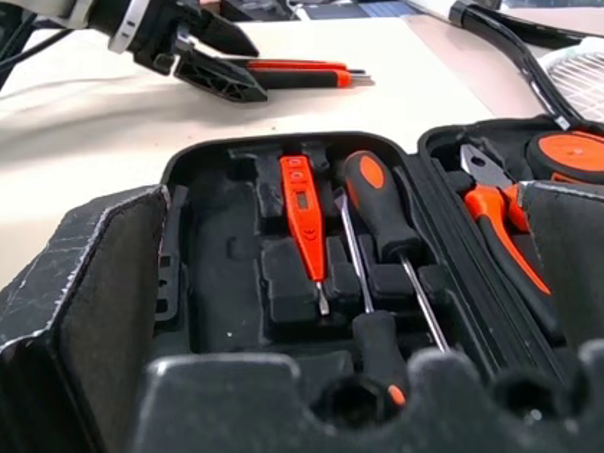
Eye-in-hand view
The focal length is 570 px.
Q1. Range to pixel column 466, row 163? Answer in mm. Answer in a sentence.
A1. The camera is separated from pixel column 466, row 163 by 333mm.

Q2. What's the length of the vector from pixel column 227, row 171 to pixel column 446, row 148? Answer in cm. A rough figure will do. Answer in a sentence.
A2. The actual distance between pixel column 227, row 171 and pixel column 446, row 148 is close to 14cm.

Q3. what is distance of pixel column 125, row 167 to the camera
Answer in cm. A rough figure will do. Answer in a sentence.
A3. The distance from the camera to pixel column 125, row 167 is 36cm.

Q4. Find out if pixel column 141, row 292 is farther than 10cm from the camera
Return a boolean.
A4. false

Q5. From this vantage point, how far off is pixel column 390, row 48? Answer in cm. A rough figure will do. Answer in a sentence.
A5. The camera is separated from pixel column 390, row 48 by 54cm.

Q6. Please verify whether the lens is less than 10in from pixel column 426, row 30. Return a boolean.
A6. false

